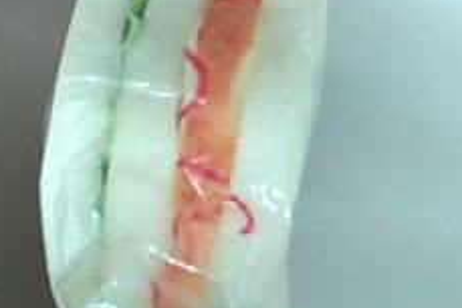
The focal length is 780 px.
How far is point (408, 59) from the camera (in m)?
0.354
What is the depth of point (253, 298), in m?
0.131
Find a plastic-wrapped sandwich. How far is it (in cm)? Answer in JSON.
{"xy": [184, 101], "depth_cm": 14.2}
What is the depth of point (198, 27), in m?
0.149
